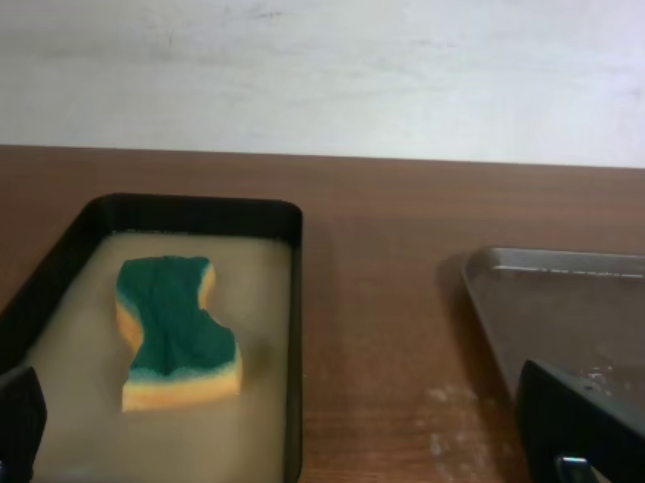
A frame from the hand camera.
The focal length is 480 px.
1. Compute the distance from the fingertips to the sponge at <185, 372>.
19.2 cm
2. State the distance between the gripper fingertips and the small black tray at <201, 216>.
35.2 cm
